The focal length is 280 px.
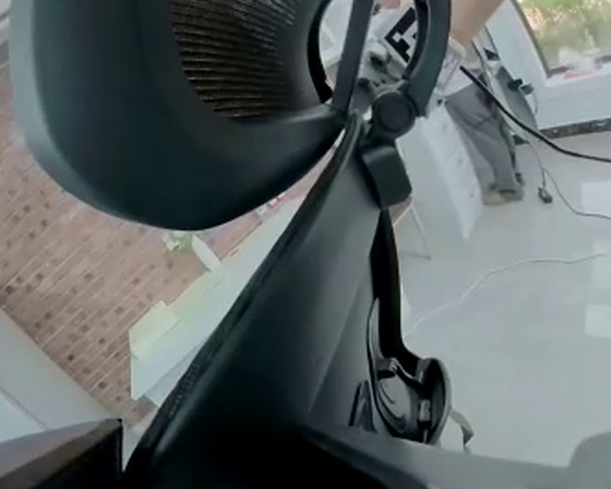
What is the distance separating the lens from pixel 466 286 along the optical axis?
1485 mm

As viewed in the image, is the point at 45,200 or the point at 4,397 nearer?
the point at 4,397

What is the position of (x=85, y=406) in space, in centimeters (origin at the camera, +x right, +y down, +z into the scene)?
(-97.1, 75.2, 87.0)

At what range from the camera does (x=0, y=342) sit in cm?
60.4

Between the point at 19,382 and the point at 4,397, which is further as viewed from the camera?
the point at 19,382

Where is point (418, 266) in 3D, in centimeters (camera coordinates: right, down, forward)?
(70.7, 12.5, 180.7)

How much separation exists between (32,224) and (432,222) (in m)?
2.279

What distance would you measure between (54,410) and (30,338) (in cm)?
48.0

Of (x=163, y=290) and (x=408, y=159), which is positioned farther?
(x=408, y=159)

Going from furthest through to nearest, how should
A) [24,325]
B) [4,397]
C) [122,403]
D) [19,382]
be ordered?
1. [122,403]
2. [24,325]
3. [19,382]
4. [4,397]

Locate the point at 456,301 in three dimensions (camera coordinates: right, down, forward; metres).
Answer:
(0.785, 0.266, 1.432)

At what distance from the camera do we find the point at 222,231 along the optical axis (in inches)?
59.85

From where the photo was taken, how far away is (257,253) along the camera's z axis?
1.279 m

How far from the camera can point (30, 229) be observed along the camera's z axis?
0.915 metres

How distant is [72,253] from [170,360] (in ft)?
2.612

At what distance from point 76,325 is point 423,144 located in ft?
6.746

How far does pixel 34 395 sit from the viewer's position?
0.586 m

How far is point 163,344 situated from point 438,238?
1745mm

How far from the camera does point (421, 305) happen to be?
152.6 cm

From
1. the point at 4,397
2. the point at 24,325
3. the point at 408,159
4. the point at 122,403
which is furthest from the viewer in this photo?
the point at 408,159

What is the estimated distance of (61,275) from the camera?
99.8 cm

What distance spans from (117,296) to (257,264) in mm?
748

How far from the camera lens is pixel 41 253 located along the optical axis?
0.943 metres
